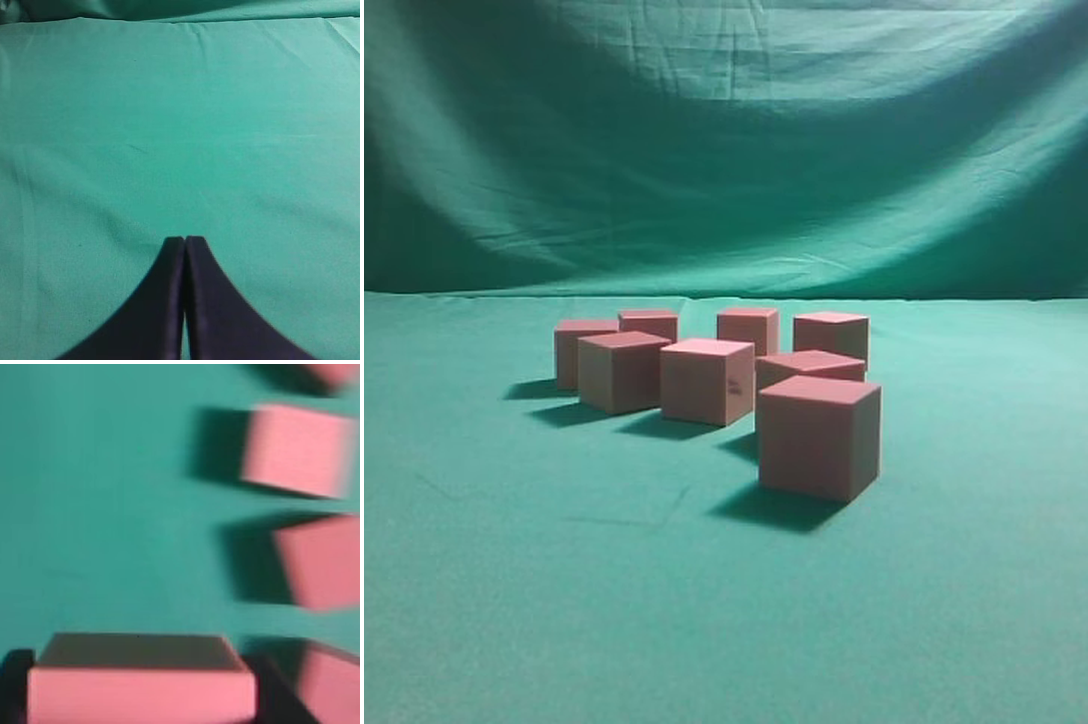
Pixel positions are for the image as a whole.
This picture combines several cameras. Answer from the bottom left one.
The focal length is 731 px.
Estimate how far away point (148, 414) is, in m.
0.293
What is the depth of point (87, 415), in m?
0.297
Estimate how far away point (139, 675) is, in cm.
9.5
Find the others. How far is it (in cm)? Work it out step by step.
Position in the image: (300, 451)
Edge pixels: (291, 491), (307, 409)
Apparent span = sqrt((307 - 291)**2 + (491 - 409)**2) = 84 px
True span ~ 2.9 cm
Depth = focal length * true span / apparent span = 731 * 2.9 / 84 = 25.2 cm
